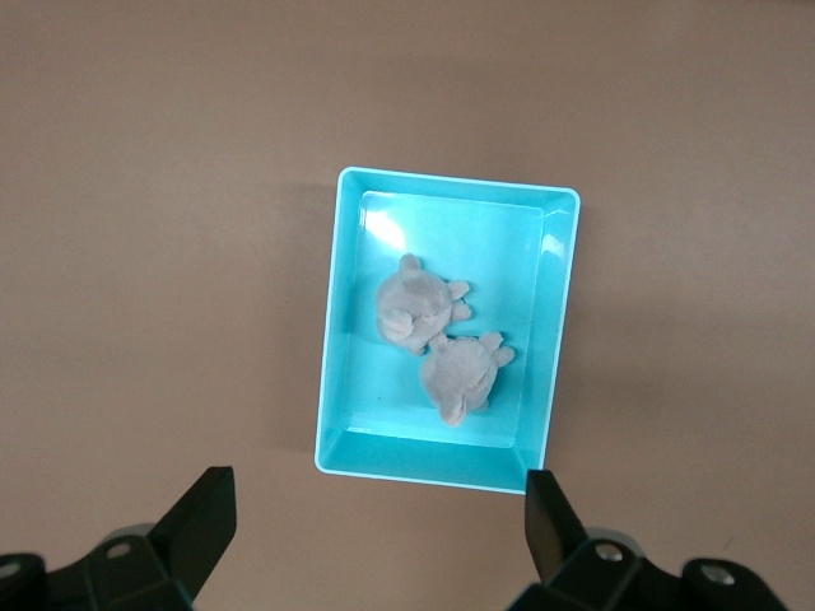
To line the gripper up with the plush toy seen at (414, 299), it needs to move 1.3 centimeters to the right.
